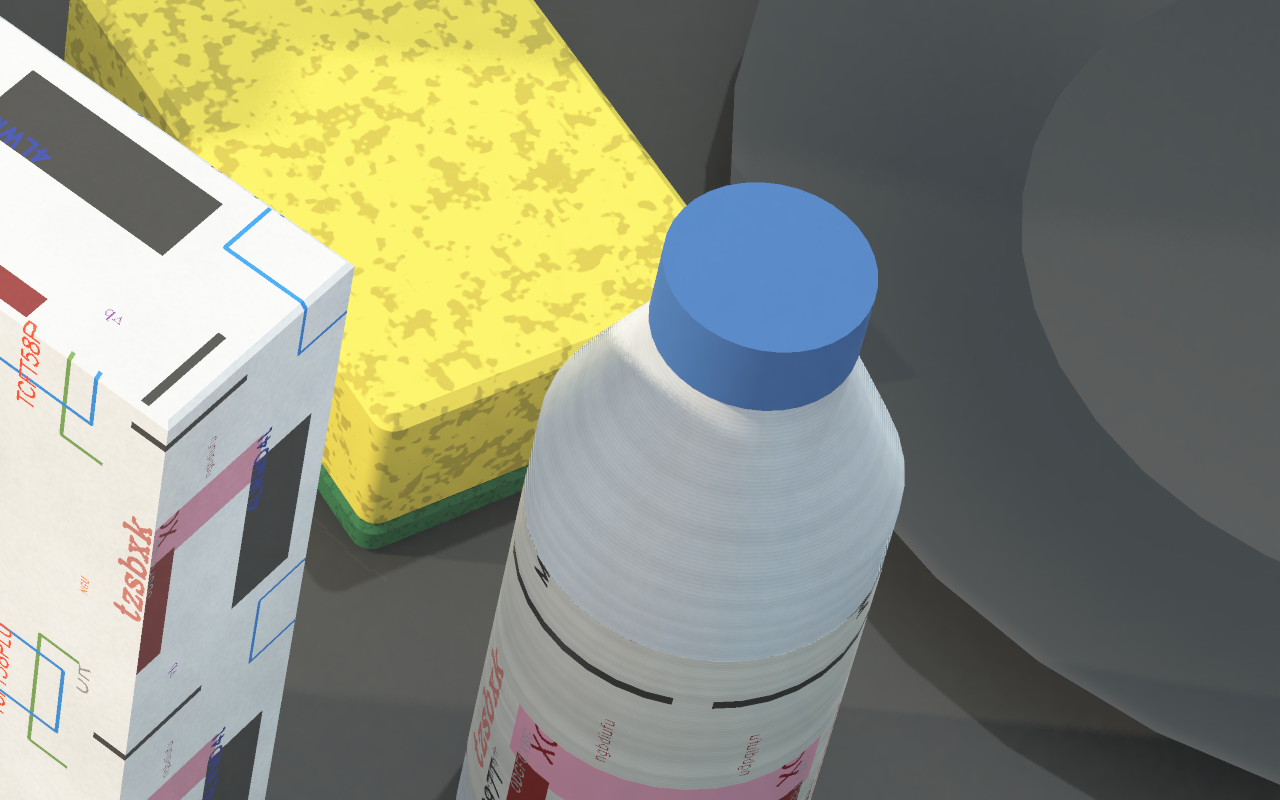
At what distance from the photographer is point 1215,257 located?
945 mm

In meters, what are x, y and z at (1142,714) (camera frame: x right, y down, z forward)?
(0.079, 0.050, 0.867)

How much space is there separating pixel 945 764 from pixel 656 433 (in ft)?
0.444

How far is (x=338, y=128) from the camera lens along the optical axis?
894 millimetres

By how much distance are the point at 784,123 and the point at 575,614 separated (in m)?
0.173

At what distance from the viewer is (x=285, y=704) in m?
0.865

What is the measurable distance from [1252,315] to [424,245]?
15.1cm

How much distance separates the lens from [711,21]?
3.173 ft

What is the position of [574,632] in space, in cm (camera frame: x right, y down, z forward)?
(-0.9, 3.3, 78.6)

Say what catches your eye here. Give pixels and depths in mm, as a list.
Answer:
- bottle (698, 525): 763 mm

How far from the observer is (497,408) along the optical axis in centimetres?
87.2

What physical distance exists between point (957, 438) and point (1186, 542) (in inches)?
1.63

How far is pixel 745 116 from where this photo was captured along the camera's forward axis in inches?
36.67

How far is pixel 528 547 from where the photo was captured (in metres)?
0.790

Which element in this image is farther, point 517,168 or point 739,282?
point 517,168

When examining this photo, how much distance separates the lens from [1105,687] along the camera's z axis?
0.869m

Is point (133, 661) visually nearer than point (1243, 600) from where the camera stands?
Yes

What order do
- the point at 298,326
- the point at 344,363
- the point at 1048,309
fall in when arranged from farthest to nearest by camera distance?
the point at 1048,309 → the point at 344,363 → the point at 298,326
